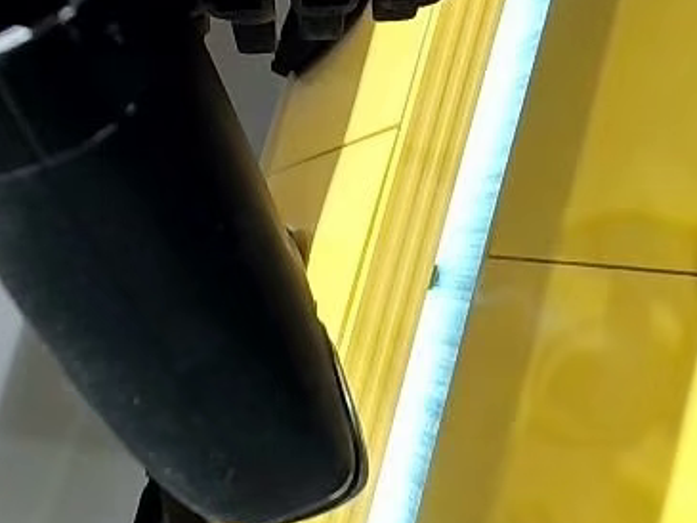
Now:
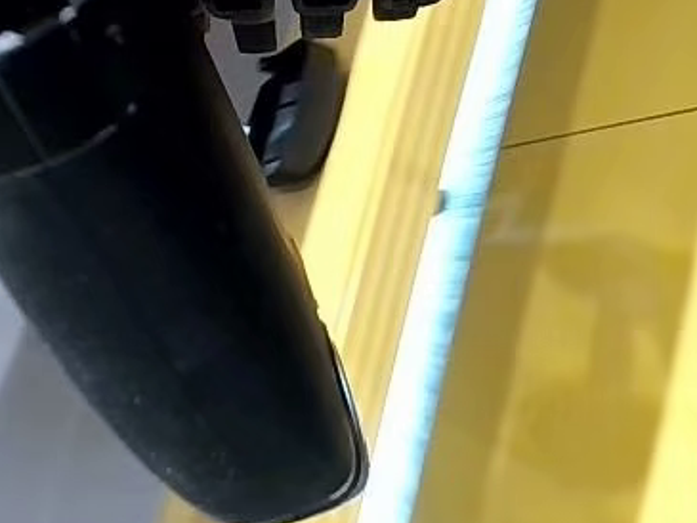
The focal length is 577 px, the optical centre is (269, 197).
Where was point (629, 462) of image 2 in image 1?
out of view
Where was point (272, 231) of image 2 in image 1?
on the gripper
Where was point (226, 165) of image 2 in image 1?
on the gripper
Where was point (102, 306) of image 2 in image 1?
on the gripper
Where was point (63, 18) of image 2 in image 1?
on the gripper
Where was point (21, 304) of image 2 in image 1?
on the gripper
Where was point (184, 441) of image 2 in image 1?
on the gripper
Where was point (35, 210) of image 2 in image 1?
on the gripper
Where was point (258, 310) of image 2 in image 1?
on the gripper
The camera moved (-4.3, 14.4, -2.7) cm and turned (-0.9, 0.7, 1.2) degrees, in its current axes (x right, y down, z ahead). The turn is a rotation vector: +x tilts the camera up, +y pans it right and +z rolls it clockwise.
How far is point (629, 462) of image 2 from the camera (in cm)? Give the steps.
Match in image 1: out of view, so can't triangulate
Depth by eye ≈ 47.7 cm
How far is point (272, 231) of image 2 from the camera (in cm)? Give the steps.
Match in image 1: it moves with the camera, so can't triangulate
Depth by eye ≈ 6.8 cm
